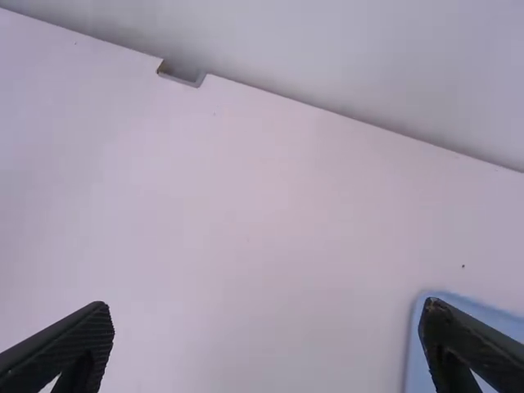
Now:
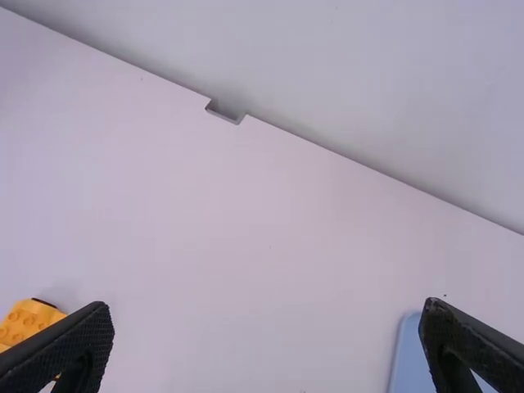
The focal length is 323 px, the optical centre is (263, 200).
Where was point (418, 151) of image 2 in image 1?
[422, 94]
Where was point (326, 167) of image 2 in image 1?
[311, 128]
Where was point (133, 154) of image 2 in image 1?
[71, 140]
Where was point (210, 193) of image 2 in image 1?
[172, 178]
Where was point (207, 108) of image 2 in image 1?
[159, 71]
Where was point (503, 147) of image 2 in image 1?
out of view
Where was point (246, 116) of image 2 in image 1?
[208, 76]
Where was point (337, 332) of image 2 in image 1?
[340, 330]
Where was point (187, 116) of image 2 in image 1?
[136, 85]
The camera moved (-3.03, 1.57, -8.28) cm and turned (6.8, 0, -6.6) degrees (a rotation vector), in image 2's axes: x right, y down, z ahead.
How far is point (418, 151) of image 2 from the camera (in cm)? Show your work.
In image 1: (422, 94)
Lens distortion: small
Without the rotation = (422, 94) rotated by (-6.8, 0, 6.6) degrees = (426, 153)
Parallax in x = 426 - 418 = 8 px, too small to triangulate
Estimated depth ≈ 49.0 cm
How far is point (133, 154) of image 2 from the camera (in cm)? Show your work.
In image 1: (71, 140)
Lens distortion: small
Without the rotation = (71, 140) rotated by (-6.8, 0, 6.6) degrees = (80, 158)
Parallax in x = 80 - 133 = -53 px
Pixels from centre = 80 - 263 = -183 px
Depth = (focal length * move right - pixels from centre * move ahead) / parallax = (323 * (-3.03) - (-183) * (-8.28)) / (-53) = (-978.69 - 1515.24) / (-53) = -2493.93 / (-53) = 47.1 cm
